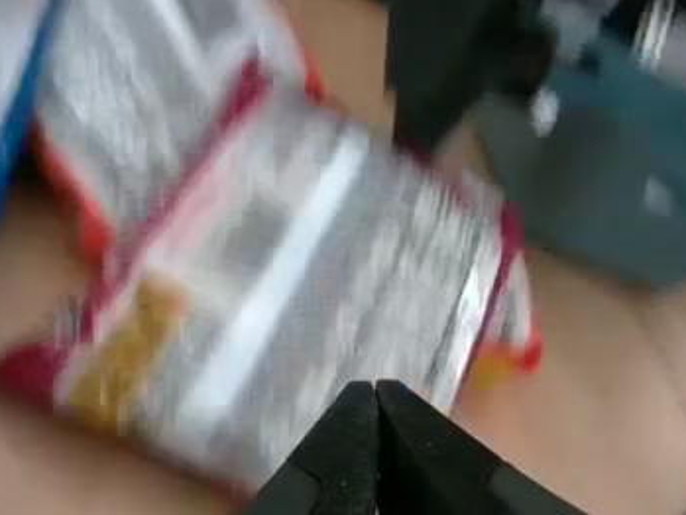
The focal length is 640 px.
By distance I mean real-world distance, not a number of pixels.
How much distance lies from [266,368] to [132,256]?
0.159ft

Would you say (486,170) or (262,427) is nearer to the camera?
(262,427)

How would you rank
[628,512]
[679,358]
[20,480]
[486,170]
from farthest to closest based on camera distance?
[486,170], [679,358], [628,512], [20,480]

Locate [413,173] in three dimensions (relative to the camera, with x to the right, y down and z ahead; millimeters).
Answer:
(24, -29, 227)

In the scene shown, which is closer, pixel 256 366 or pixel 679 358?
pixel 256 366

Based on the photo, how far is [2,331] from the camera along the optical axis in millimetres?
178

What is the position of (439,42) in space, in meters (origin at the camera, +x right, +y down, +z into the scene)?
(0.028, -0.062, 0.190)

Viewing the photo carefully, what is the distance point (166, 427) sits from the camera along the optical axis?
0.15 m

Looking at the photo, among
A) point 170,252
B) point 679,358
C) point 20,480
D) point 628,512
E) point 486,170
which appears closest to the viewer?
point 20,480

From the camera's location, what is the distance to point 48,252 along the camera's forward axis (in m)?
0.21

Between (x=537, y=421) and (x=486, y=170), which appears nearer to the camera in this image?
(x=537, y=421)

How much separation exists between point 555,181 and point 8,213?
0.882 ft

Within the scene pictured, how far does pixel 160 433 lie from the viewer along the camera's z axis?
152 mm

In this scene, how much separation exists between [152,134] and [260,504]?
167 mm

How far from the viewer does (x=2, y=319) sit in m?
0.18

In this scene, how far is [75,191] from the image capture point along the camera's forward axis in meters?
0.20

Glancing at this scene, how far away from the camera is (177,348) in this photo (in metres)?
0.16

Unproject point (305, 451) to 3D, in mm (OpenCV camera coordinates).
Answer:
(-5, 24, 76)

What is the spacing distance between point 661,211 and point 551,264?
0.206 ft

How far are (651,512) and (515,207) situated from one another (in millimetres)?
179

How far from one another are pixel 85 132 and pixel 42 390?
88mm

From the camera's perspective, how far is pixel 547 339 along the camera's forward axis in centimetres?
30.9

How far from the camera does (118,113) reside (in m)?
0.20
